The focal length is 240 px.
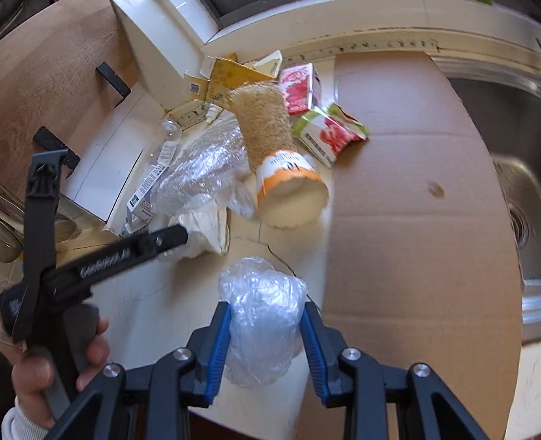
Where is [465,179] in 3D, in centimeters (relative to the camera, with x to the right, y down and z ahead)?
(16.7, -4.0, 15.7)

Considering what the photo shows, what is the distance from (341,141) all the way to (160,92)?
367 mm

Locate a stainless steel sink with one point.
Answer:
(533, 195)

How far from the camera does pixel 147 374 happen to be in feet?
0.200

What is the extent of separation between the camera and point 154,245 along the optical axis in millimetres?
172

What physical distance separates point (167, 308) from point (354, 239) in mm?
200

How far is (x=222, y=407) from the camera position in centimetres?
15.3

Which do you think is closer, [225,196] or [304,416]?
[304,416]

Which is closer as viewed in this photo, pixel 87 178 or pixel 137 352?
pixel 137 352

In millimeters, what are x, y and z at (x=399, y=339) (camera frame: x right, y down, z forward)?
(85, 75, 128)

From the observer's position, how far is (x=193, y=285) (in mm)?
230

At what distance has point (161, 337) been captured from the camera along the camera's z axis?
21.5 centimetres

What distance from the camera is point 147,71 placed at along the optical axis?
34.1 centimetres

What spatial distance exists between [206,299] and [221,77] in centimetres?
27.1

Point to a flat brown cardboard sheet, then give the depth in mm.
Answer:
(415,211), 167 mm

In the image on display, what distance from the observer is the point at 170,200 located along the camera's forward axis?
0.225 meters

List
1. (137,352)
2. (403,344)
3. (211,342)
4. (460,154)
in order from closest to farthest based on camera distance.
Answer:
(211,342) → (403,344) → (460,154) → (137,352)

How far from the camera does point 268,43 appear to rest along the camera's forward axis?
371 millimetres

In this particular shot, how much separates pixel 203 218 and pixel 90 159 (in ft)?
0.788
